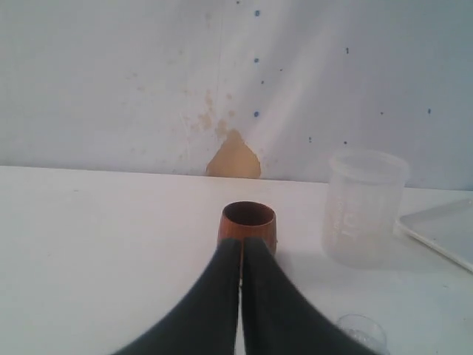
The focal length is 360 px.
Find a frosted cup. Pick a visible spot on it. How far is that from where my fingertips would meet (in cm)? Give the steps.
Where the fingertips would meet: at (240, 258), depth ~ 12.0 cm
Frosted cup: at (368, 179), depth ~ 44.4 cm
Ahead = object depth - fingertip depth = 44.4 - 12.0 = 32.4 cm
Right of the fingertips ~ 16.0 cm
Down from the fingertips ~ -1.1 cm
Distance = sqrt(ahead**2 + right**2 + down**2) = sqrt(32.4**2 + 16.0**2 + (-1.1)**2) = 36.2 cm
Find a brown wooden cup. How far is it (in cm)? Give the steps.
Location: (245, 218)
Edges: (221, 219), (275, 230)
Apparent size = sqrt((275 - 221)**2 + (230 - 219)**2) = 55 px
Actual size ~ 6.7 cm
Depth = focal length * actual size / apparent size = 360 * 6.7 / 55 = 43.9 cm
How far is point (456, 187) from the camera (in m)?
0.776
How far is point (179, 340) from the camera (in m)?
0.063
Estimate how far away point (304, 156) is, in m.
0.750
